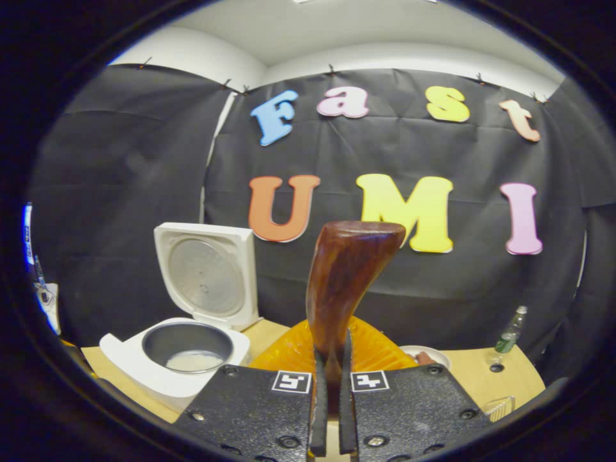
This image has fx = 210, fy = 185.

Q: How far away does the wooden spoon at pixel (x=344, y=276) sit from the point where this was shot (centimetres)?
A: 7.6 cm.
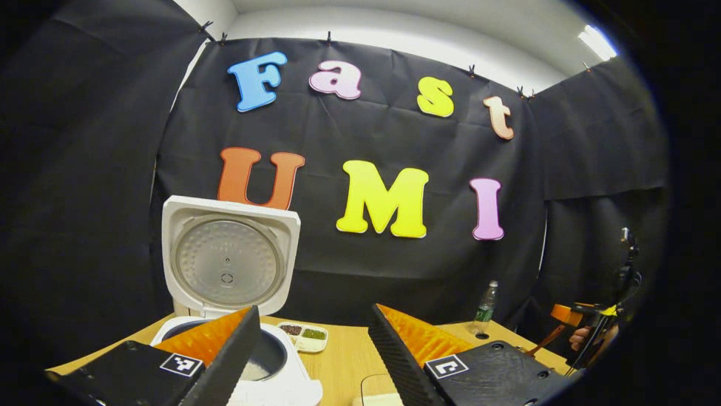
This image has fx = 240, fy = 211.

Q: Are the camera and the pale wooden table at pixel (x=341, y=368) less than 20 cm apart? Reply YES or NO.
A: NO.
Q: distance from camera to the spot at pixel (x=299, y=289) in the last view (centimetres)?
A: 73.1 cm.
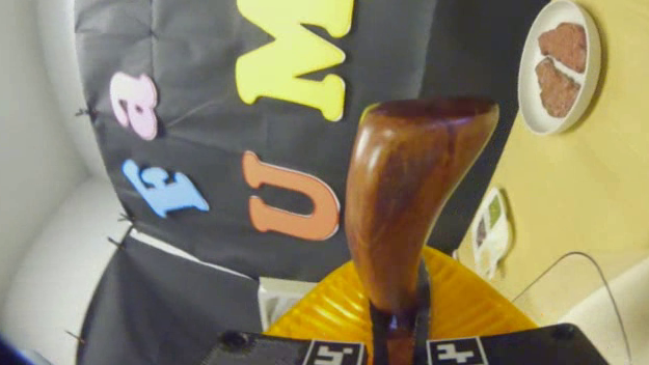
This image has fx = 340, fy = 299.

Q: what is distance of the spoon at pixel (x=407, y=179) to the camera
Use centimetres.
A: 7.6 cm.
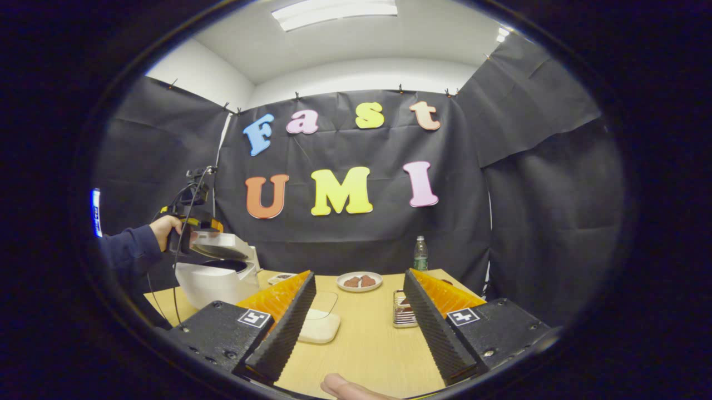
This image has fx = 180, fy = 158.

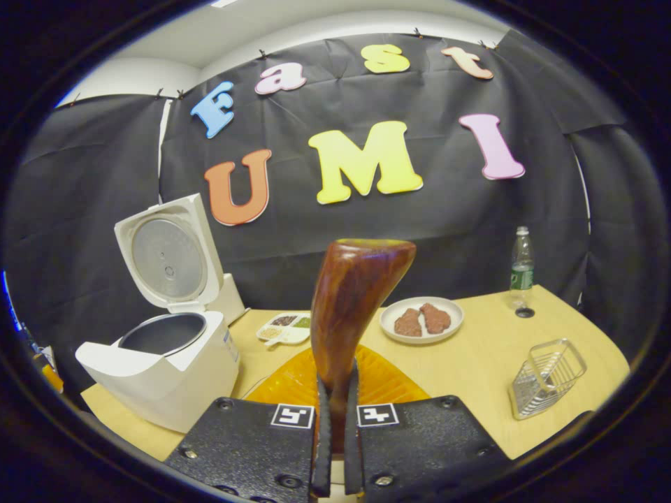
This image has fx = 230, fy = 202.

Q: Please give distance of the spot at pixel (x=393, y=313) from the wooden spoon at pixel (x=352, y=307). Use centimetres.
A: 53.4 cm.
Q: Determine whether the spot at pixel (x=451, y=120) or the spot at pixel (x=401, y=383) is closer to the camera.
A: The spot at pixel (x=401, y=383).
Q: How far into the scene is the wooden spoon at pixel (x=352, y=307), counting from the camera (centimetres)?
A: 8.0 cm.
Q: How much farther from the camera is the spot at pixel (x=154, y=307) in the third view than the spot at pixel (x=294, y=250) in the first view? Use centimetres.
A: 44.9 cm.
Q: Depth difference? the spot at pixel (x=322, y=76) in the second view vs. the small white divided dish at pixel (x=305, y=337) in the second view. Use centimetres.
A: 29.0 cm.
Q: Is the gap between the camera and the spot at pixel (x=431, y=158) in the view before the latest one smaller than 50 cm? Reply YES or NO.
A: NO.
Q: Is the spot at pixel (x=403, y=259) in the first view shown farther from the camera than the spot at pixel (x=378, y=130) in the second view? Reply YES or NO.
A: NO.
